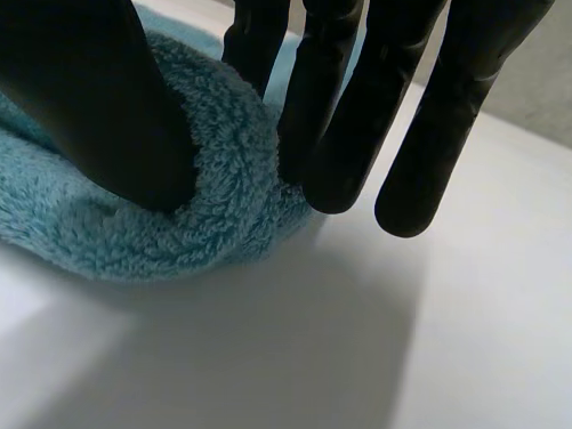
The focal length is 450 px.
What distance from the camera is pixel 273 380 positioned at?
0.186 meters

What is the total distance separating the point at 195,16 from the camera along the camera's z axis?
1.913 ft

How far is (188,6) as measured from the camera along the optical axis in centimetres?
61.5

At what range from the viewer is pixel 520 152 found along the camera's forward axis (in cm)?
49.9

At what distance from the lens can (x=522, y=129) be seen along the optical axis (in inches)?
23.00

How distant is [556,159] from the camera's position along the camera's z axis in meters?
0.517

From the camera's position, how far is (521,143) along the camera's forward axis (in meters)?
0.530
